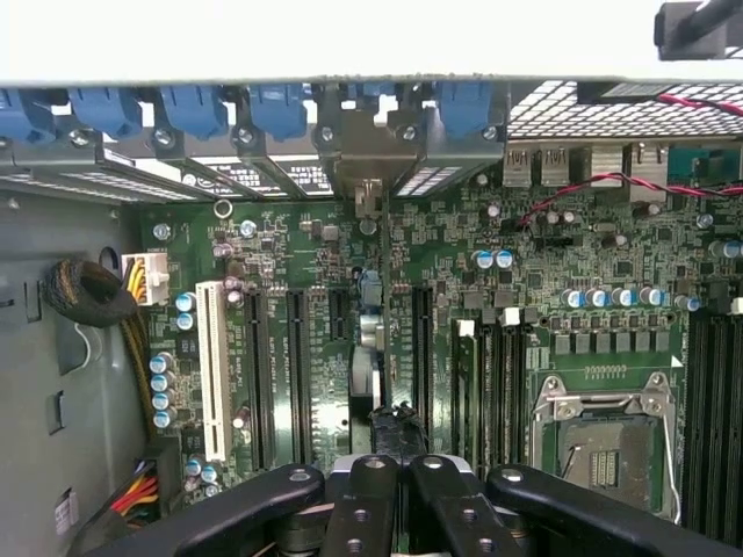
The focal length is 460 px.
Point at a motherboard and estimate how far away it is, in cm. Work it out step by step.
Location: (529, 331)
Edges: (148, 318), (695, 339)
Size in pixels = √((695 - 148)² + (339 - 318)²) = 547 px
True size ≈ 27.7 cm
Depth = focal length · true size / size in pixels = 460 · 27.7 / 547 = 23.3 cm
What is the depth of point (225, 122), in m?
0.107
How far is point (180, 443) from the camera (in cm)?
22.7
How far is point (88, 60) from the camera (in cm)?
7.1
